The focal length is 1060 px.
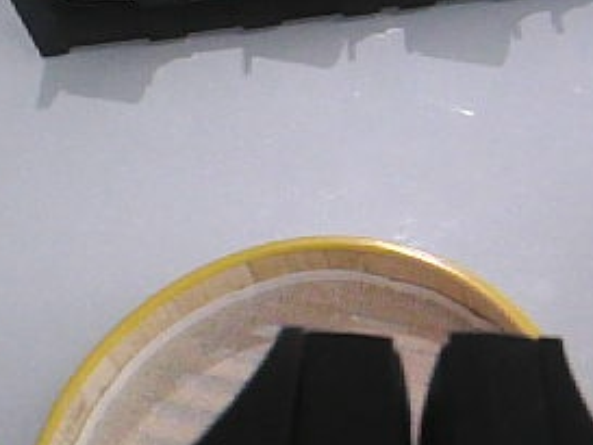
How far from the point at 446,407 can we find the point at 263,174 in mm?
477

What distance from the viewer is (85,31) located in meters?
0.646

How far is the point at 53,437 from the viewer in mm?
443

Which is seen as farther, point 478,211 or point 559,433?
point 478,211

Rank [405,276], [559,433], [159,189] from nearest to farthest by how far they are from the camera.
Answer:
[559,433] → [405,276] → [159,189]

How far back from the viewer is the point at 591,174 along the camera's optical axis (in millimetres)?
532

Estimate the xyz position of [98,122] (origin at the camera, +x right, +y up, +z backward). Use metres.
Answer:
(-0.111, 0.057, -0.620)

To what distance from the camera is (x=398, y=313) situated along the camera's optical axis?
1.575 feet

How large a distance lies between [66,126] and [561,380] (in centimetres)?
54.5

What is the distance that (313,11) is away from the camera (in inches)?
24.83

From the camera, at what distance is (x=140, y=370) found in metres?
0.480

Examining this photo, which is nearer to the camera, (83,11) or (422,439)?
(422,439)

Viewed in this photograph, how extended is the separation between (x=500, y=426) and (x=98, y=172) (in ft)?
1.705

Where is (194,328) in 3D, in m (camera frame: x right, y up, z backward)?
(-0.045, -0.047, -0.487)

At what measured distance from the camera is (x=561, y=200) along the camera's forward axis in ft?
1.729

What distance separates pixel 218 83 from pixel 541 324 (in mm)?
241

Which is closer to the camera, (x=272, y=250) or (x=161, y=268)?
(x=272, y=250)

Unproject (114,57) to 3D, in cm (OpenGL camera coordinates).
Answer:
(-10.8, 9.9, -64.8)

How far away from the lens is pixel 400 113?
581mm

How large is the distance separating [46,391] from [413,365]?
0.589 feet

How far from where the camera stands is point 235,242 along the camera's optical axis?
1.825 feet

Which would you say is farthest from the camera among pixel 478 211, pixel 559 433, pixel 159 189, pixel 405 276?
pixel 159 189

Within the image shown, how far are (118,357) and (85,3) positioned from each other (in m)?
0.256
